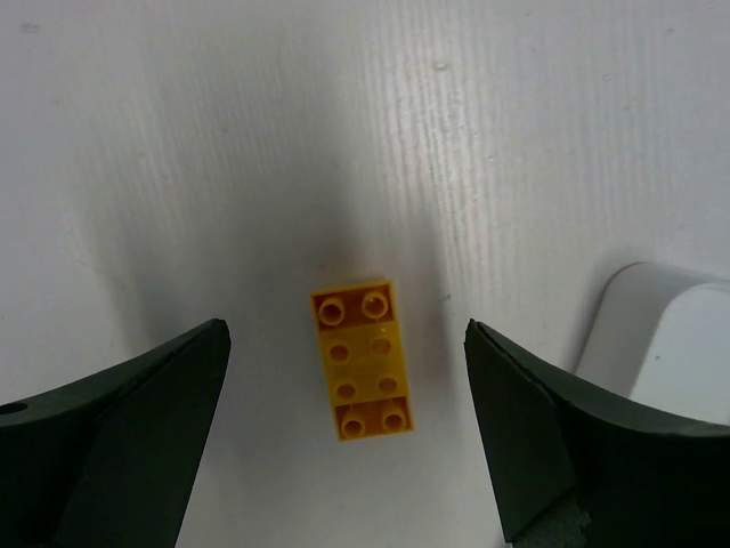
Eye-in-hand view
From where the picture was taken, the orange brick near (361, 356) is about 17.1 cm away.
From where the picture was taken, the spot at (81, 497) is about 7.2 cm away.
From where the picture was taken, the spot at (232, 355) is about 19.1 cm away.
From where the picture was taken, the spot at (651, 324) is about 15.5 cm away.
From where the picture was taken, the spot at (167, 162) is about 17.3 cm away.
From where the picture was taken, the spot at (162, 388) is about 10.1 cm away.
